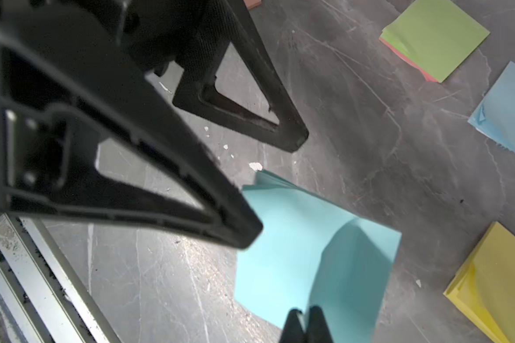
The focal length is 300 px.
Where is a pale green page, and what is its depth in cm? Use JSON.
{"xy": [433, 33], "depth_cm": 29.0}
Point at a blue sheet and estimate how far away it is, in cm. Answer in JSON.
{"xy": [509, 114], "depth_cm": 26.6}
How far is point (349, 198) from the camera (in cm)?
27.6
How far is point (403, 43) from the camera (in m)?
0.287
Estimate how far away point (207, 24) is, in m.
0.144
